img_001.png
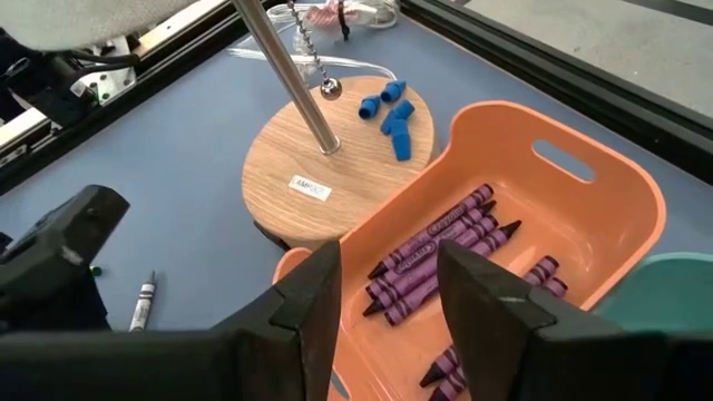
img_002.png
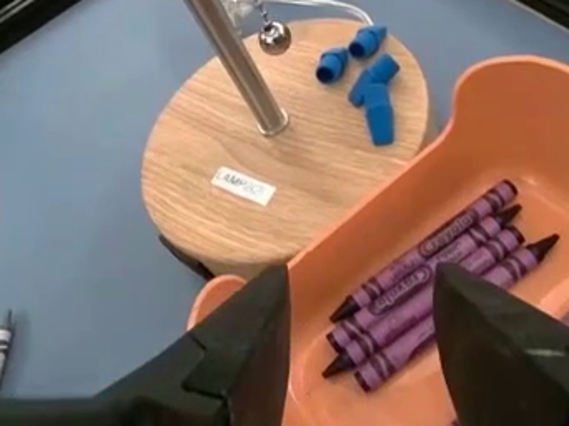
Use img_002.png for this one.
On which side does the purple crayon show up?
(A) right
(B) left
(A)
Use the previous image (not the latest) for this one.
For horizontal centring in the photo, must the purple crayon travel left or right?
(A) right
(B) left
(B)
